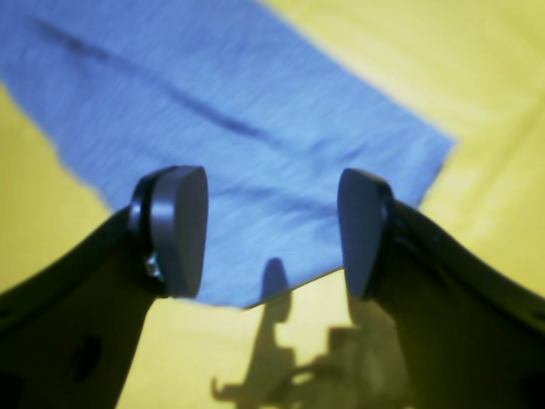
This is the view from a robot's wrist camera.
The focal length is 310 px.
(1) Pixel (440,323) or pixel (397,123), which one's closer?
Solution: Pixel (440,323).
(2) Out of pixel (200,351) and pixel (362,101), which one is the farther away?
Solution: Pixel (362,101).
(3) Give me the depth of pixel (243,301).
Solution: ~10.4 inches.
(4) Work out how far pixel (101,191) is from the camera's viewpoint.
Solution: ~11.4 inches.
